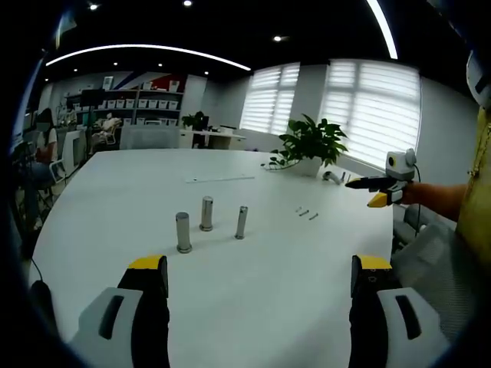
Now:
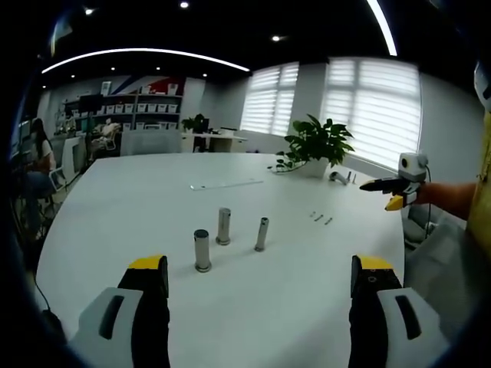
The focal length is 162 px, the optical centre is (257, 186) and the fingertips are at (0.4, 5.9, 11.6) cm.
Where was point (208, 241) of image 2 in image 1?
[188, 223]
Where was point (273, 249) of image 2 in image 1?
[254, 238]
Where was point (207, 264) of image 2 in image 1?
[188, 246]
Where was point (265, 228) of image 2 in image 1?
[243, 216]
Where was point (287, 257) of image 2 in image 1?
[266, 246]
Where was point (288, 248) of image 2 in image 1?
[268, 238]
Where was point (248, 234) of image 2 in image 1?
[230, 223]
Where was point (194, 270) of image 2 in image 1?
[176, 251]
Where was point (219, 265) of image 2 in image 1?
[199, 248]
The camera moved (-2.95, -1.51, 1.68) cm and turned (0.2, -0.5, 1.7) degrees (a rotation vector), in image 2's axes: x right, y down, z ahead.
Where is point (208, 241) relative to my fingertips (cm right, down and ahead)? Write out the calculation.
Match in image 1: (188, 223)
Lens distortion: too large to triangulate
Depth ≈ 19.5 cm
Right of the camera ≈ -6.3 cm
Down from the camera ≈ 7.1 cm
From the fingertips = (right, down, depth) - fingertips = (-6.3, 7.1, 19.5) - (0.4, 5.9, 11.6) = (-6.7, 1.2, 7.9) cm
Between the fingers? no
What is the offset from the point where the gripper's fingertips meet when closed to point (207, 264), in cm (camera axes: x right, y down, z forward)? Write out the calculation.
Match in image 1: (188, 246)
Lens distortion: too large to triangulate
Depth ≈ 20.3 cm
Right of the camera ≈ -7.0 cm
Down from the camera ≈ 11.1 cm
From the fingertips = (right, down, depth) - fingertips = (-7.0, 11.1, 20.3) - (0.4, 5.9, 11.6) = (-7.4, 5.2, 8.7) cm
Between the fingers? no
